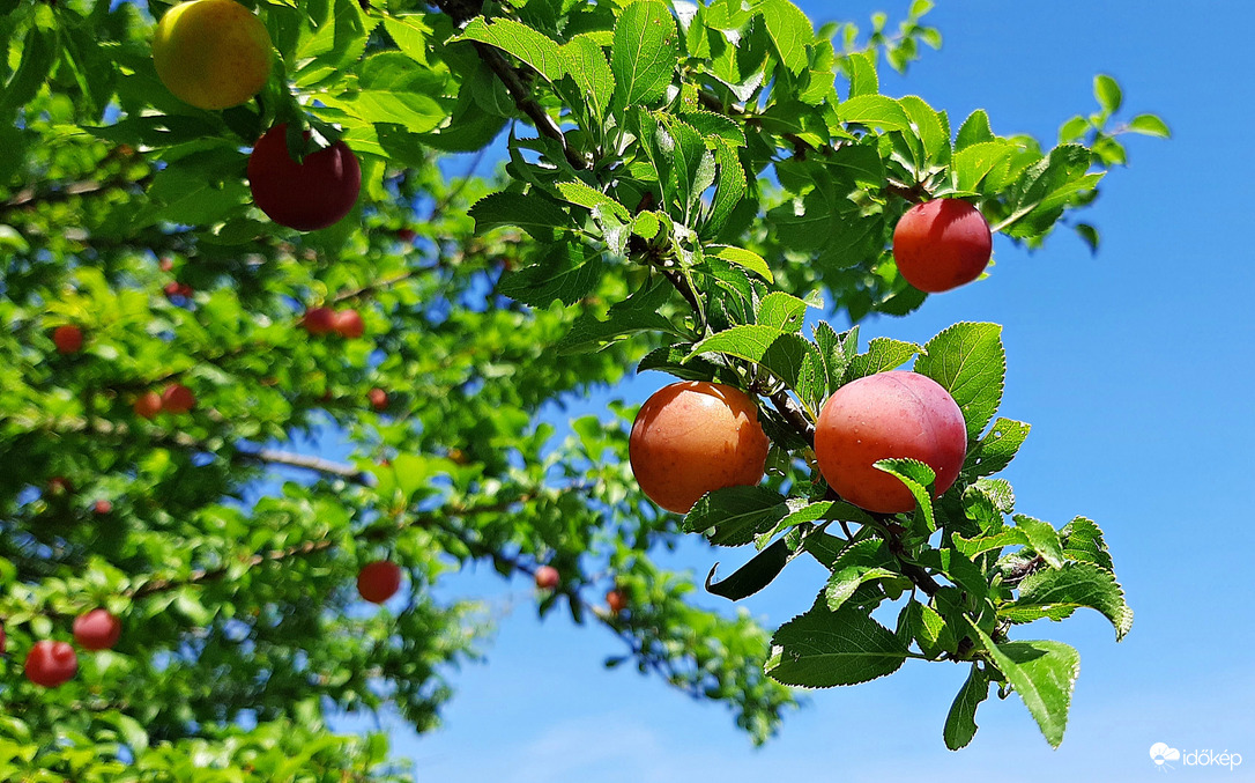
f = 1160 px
Query: What is the distance between the camera and the point at (x=962, y=578)? (in cm) Return JSON.
Result: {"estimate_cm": 24.1}
Query: Is the point at (x=656, y=444) nearer than 20 centimeters to the camera or not? Return JSON.
Result: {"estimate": false}
Query: How far off is the green leaf at pixel (x=833, y=649) from whoever took this picture? (in cm) Return JSON.
Result: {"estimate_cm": 25.8}
Query: How far does the small unripe plum at pixel (x=889, y=435) lie from the point of view of this shot? (in cm) Return JSON.
Result: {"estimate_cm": 24.0}
Query: Tell me the distance between the camera and the point at (x=929, y=361). (in cm) Return JSON.
Result: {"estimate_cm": 26.9}
